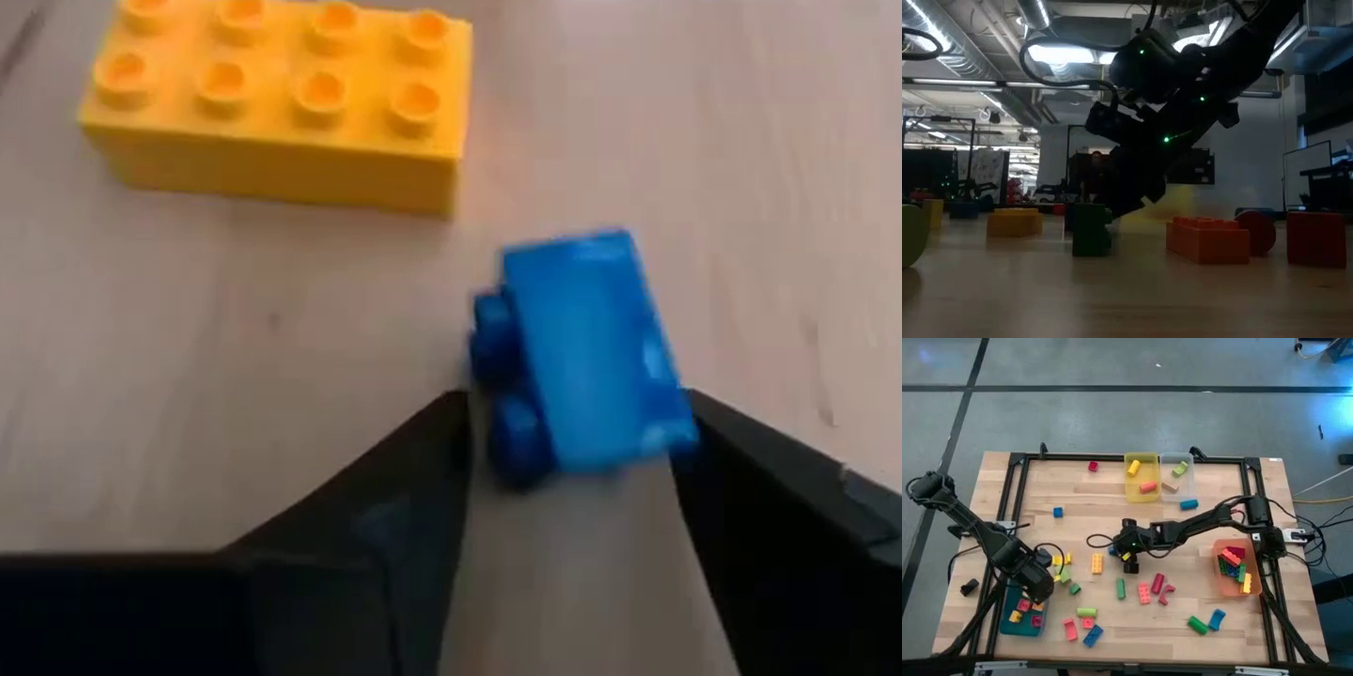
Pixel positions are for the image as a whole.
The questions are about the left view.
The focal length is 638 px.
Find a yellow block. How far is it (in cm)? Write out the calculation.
Pixel: (279, 91)
Endpoints: (91, 77), (467, 120)
Size in the image = sqrt((467 - 91)**2 + (120 - 77)**2) = 378 px
True size ~ 6.0 cm
Distance = focal length * true size / size in the image = 638 * 6.0 / 378 = 10.1 cm
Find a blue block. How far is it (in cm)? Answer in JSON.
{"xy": [587, 371], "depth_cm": 8.6}
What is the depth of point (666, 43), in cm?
14.6
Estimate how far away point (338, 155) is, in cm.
10.6
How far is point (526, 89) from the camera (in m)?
0.137
